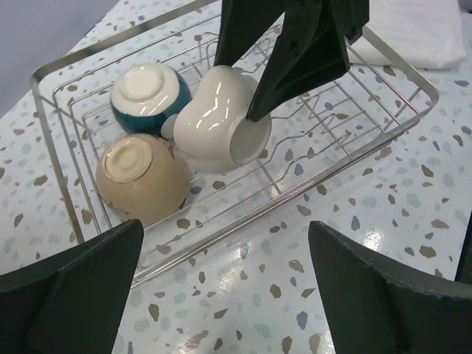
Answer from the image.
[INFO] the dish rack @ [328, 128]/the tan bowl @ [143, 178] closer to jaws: the tan bowl
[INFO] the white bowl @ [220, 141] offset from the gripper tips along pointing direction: 9.1 centimetres
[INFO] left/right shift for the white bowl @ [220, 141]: 0.7 centimetres to the left
